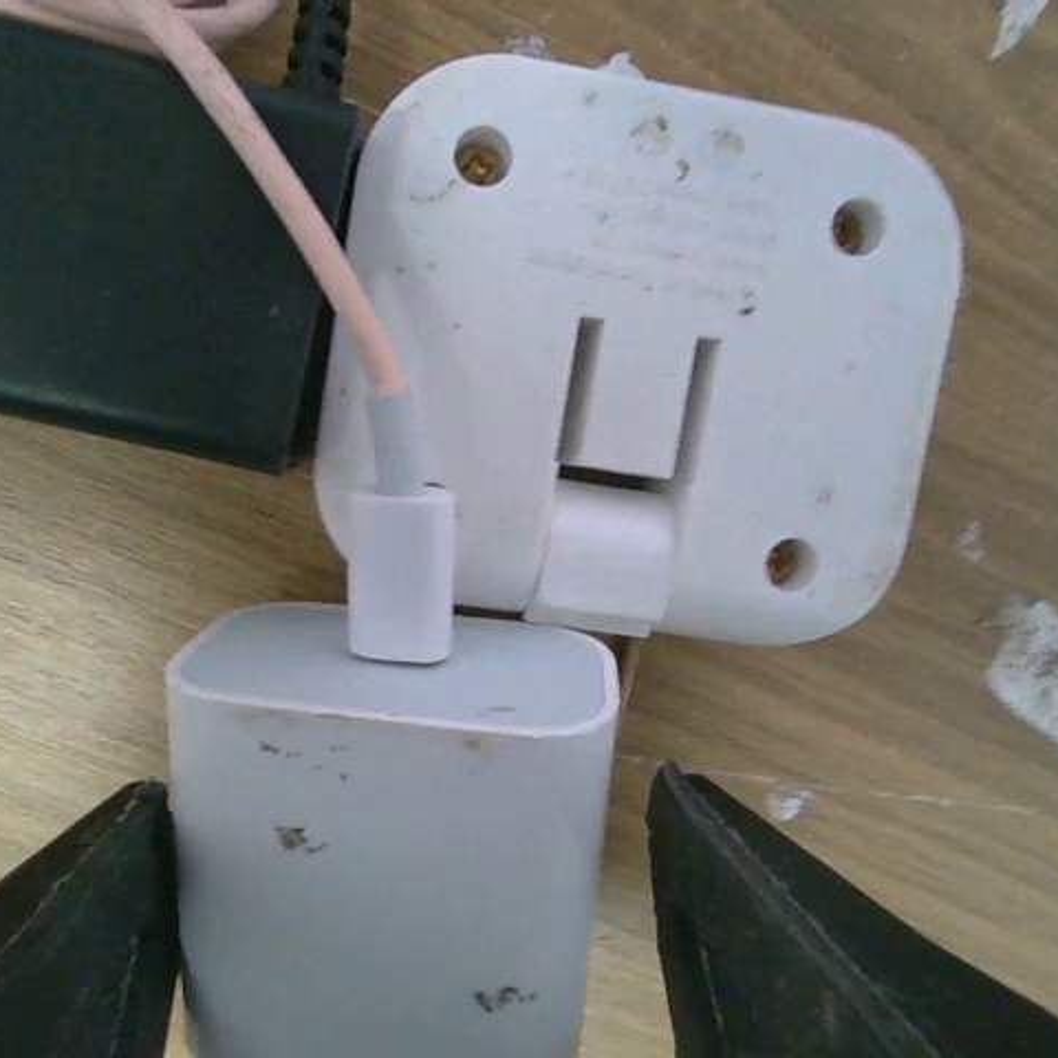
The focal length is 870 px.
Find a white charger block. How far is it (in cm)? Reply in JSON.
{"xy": [389, 849], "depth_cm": 7.9}
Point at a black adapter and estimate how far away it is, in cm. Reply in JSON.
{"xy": [34, 221], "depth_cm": 7.8}
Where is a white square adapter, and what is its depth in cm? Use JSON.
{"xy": [675, 331], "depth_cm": 8.9}
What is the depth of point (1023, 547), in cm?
11.1
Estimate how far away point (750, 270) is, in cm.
8.9
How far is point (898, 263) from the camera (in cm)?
9.0
